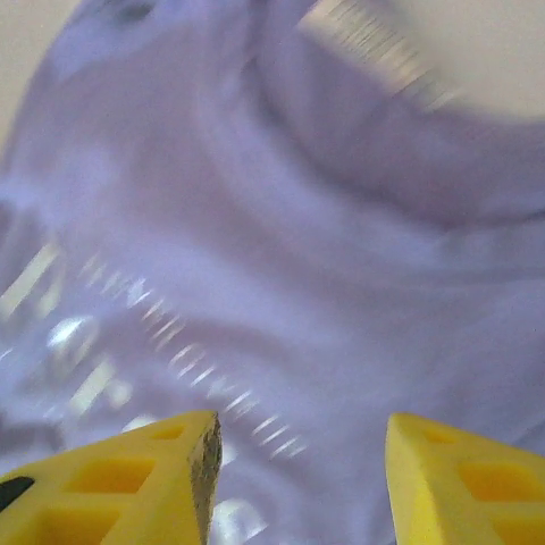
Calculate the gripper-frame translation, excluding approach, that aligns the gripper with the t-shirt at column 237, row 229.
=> 0.027 metres left, then 0.006 metres up
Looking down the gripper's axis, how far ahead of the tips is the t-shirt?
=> about 0.101 metres
